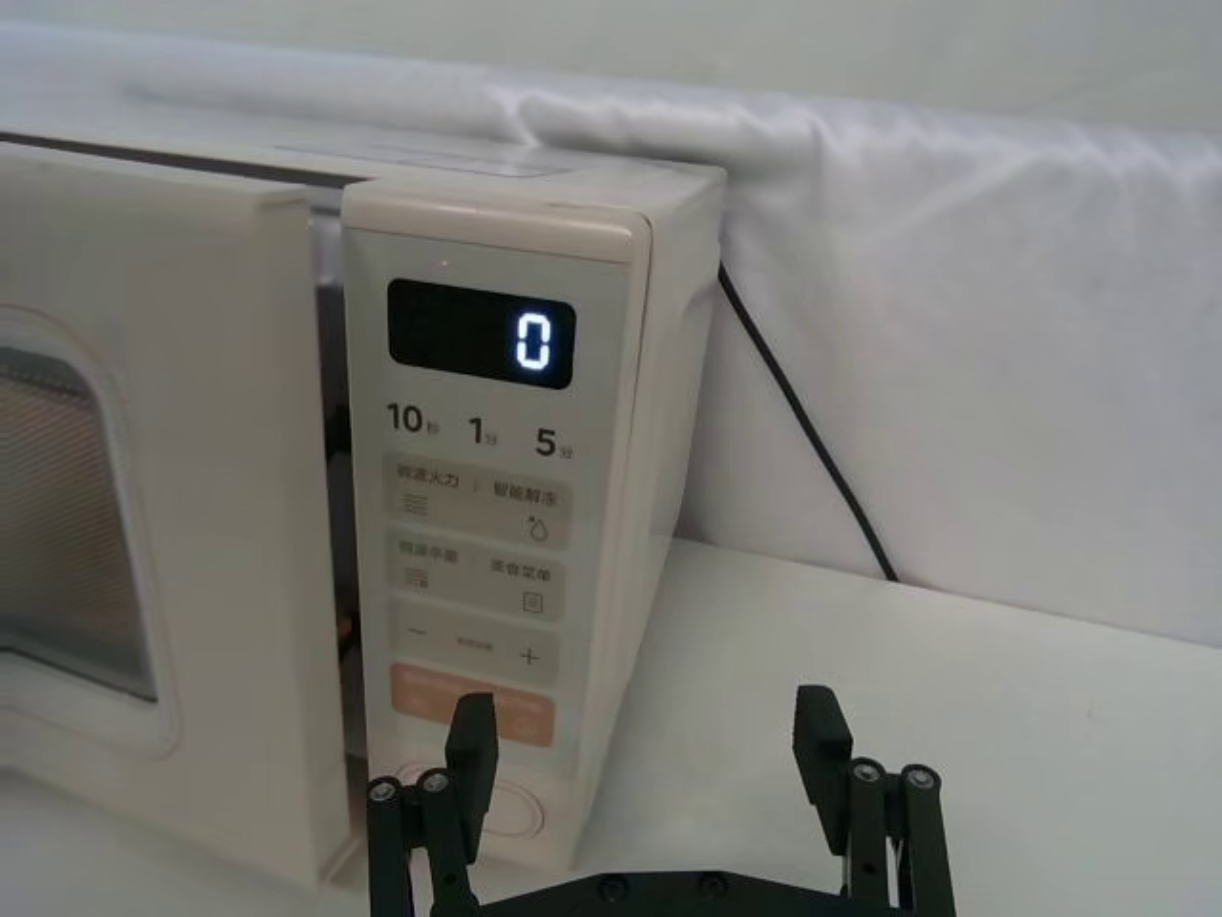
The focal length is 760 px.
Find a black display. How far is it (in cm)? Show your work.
Position in the image: (455, 329)
Endpoints: (389, 319), (574, 348)
Apparent span = sqrt((574 - 389)^2 + (348 - 319)^2) = 187 px
Actual span ≈ 5.2 cm
Distance = focal length * actual span / apparent span = 760 * 5.2 / 187 = 21.1 cm
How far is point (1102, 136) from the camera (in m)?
0.396
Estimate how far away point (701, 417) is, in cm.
51.5
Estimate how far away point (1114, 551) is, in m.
0.475
